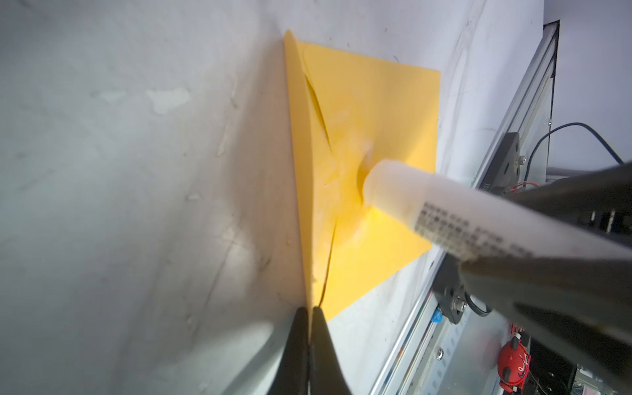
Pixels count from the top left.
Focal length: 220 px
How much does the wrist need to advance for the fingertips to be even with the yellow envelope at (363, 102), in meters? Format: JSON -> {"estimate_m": 0.042}
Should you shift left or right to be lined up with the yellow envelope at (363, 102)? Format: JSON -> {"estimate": "right"}
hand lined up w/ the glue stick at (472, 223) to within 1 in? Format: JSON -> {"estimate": false}
